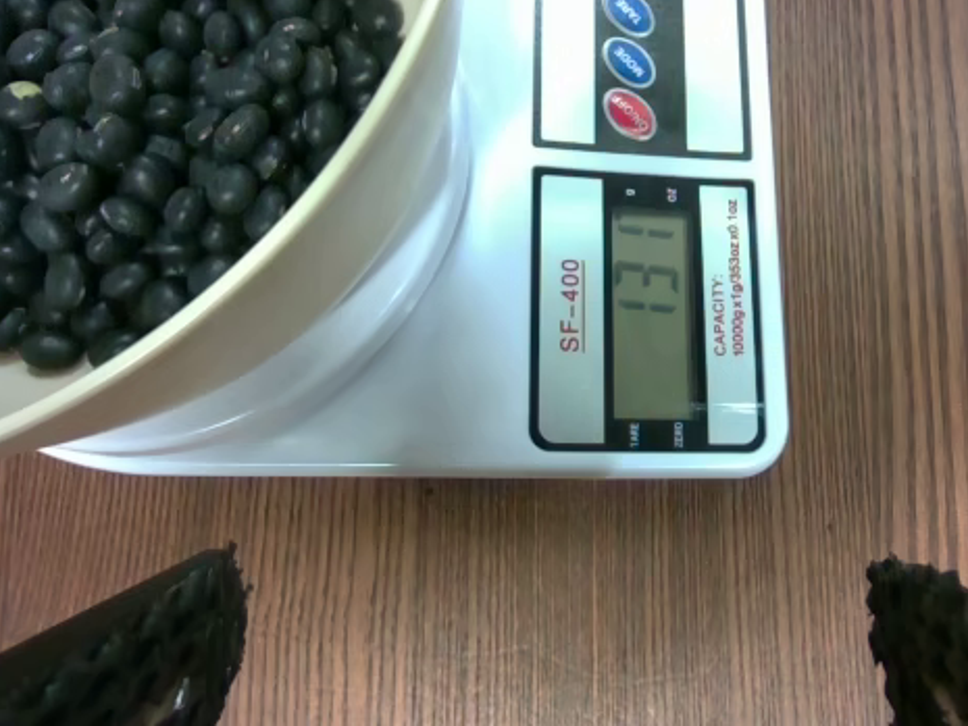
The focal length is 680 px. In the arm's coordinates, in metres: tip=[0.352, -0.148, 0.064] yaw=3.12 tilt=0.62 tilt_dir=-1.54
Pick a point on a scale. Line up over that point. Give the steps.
Scale: at (552, 342)
Where the gripper would land: (579, 535)
Offset right in the picture ~ -0.006 m
Offset up in the picture ~ 0.046 m
Picture right, in the arm's axes = (cos(yaw), sin(yaw)) = (cos(3.12), sin(3.12)) = (-1.000, 0.022)
Picture up, in the arm's axes = (-sin(yaw), cos(yaw)) = (-0.022, -1.000)
Move = offset right * picture right + offset up * picture up = -0.006 * (-1.000, 0.022) + 0.046 * (-0.022, -1.000) = (0.005, -0.046) m
Target = tip + move = (0.352, -0.148) + (0.005, -0.046) = (0.357, -0.194) m
Distance to move = sqrt(0.005**2 + (-0.046)**2) = 0.046 m
Lined up before moving (within 0.02 m)? 0.046 >= 0.02, so no
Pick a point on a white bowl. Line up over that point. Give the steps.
White bowl: at (348, 202)
Where the gripper would land: (579, 535)
Offset right in the picture ~ -0.026 m
Offset up in the picture ~ 0.049 m
Picture right, in the arm's axes = (cos(yaw), sin(yaw)) = (cos(3.12), sin(3.12)) = (-1.000, 0.022)
Picture up, in the arm's axes = (-sin(yaw), cos(yaw)) = (-0.022, -1.000)
Move = offset right * picture right + offset up * picture up = -0.026 * (-1.000, 0.022) + 0.049 * (-0.022, -1.000) = (0.025, -0.050) m
Target = tip + move = (0.352, -0.148) + (0.025, -0.050) = (0.377, -0.198) m
Distance to move = sqrt(0.025**2 + (-0.050)**2) = 0.056 m
Lined up before moving (within 0.02 m)? 0.056 >= 0.02, so no
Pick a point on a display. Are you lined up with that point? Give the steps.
Display: at (648, 234)
Where the gripper would land: (579, 535)
Offset right in the picture ~ 0.016 m
Offset up in the picture ~ 0.073 m
Picture right, in the arm's axes = (cos(yaw), sin(yaw)) = (cos(3.12), sin(3.12)) = (-1.000, 0.022)
Picture up, in the arm's axes = (-sin(yaw), cos(yaw)) = (-0.022, -1.000)
Move = offset right * picture right + offset up * picture up = 0.016 * (-1.000, 0.022) + 0.073 * (-0.022, -1.000) = (-0.018, -0.073) m
Target = tip + move = (0.352, -0.148) + (-0.018, -0.073) = (0.334, -0.221) m
Distance to move = sqrt((-0.018)**2 + (-0.073)**2) = 0.075 m
Lined up (within 0.02 m)? 0.075 >= 0.02, so no
